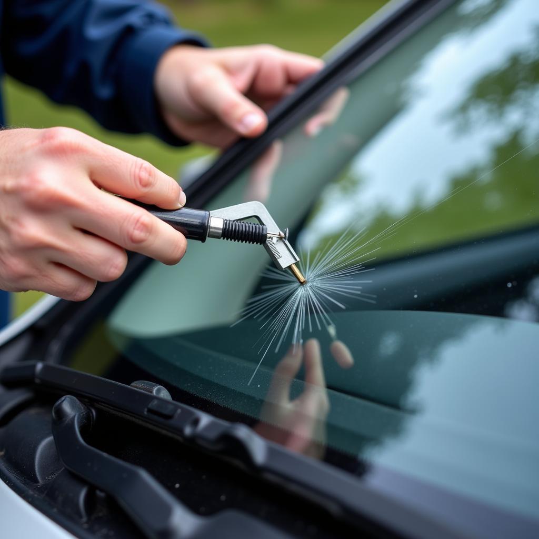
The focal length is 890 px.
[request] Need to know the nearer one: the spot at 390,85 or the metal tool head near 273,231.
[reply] the metal tool head near 273,231
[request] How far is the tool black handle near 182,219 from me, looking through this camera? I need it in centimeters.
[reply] 60.2 centimeters
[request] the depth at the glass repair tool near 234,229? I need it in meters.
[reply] 0.602 meters
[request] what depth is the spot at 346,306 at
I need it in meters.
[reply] 0.617 meters
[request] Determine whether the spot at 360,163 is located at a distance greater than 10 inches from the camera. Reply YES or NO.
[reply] YES
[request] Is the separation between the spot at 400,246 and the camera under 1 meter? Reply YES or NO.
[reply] YES
